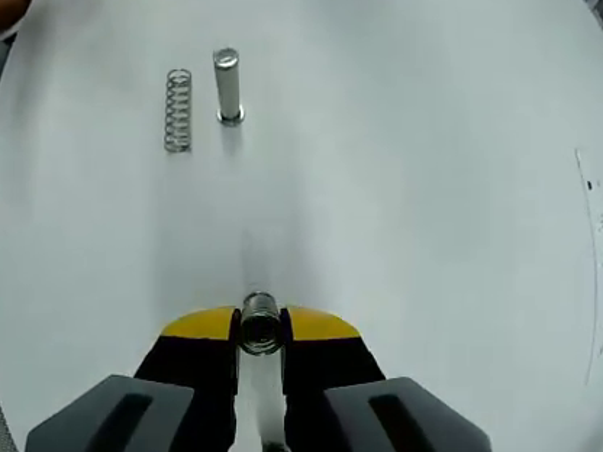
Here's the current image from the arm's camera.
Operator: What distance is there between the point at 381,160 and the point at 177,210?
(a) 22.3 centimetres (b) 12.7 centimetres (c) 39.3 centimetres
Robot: (b)
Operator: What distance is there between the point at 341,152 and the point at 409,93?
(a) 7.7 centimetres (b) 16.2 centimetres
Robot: (a)
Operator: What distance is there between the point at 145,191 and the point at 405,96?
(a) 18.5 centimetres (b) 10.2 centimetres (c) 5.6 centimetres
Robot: (a)
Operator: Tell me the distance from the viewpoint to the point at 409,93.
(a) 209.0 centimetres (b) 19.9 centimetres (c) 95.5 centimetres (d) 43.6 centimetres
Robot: (b)
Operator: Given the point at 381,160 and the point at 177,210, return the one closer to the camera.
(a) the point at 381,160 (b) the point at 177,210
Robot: (b)
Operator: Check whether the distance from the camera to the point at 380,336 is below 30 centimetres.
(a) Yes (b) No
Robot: (a)
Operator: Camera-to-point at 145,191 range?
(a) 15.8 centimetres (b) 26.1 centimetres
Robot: (a)
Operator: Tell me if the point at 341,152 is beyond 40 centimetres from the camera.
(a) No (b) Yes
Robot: (a)
